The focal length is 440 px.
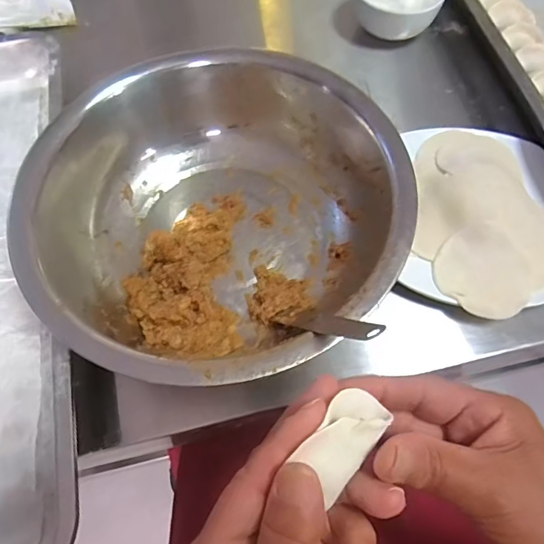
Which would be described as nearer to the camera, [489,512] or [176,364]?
[489,512]

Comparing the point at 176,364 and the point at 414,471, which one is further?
the point at 176,364

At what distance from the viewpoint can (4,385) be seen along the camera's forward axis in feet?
1.115

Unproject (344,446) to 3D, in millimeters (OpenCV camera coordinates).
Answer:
(32, 77, 197)

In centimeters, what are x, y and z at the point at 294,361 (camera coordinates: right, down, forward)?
(1.3, 5.3, 26.3)

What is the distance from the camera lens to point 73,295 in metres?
0.304

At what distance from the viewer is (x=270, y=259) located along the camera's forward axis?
15.21 inches

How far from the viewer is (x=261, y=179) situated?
42.4cm

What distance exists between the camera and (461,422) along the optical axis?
0.222m

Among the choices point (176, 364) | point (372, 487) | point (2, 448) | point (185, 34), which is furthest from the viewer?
point (185, 34)

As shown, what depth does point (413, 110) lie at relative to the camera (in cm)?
51.2

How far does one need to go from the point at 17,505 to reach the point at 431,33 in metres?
0.604

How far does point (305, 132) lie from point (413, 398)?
10.61 inches

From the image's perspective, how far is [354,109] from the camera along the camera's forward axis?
354 mm

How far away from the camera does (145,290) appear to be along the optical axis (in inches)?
13.83

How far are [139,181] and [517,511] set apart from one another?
1.212 feet

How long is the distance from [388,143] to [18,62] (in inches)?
15.68

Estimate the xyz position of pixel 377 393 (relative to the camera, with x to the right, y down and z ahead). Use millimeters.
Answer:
(55, 63, 231)

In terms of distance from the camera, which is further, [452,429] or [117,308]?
[117,308]

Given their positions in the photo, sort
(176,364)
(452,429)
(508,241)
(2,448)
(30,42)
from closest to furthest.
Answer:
(452,429) < (176,364) < (2,448) < (508,241) < (30,42)

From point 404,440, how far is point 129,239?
0.946 ft

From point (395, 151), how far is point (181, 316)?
202 millimetres

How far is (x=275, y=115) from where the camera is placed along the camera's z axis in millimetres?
414
